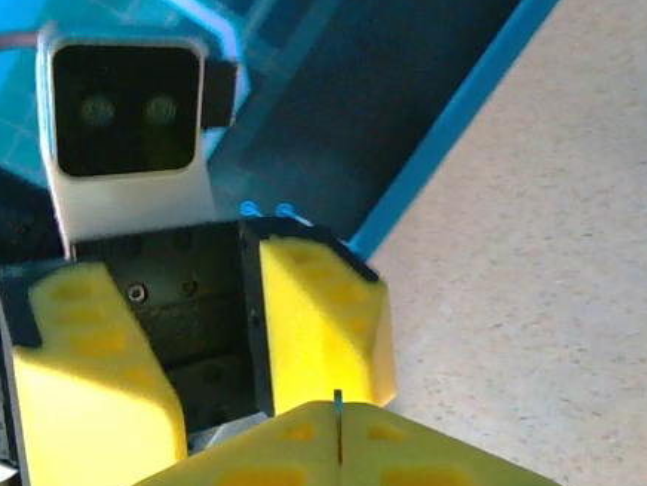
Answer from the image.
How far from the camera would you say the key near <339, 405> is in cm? The key near <339, 405> is at a depth of 8.8 centimetres.
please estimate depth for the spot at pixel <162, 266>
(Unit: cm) The distance from the camera to the spot at pixel <162, 266> is 18.2 centimetres.
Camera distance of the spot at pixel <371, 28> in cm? The spot at pixel <371, 28> appears at a camera distance of 61.8 centimetres.
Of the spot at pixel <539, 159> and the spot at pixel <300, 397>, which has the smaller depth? Of the spot at pixel <539, 159> and the spot at pixel <300, 397>, nearest the camera position is the spot at pixel <300, 397>.
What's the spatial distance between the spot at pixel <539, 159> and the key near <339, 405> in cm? A string stretched from the spot at pixel <539, 159> to the key near <339, 405> would measure 46.3 centimetres.
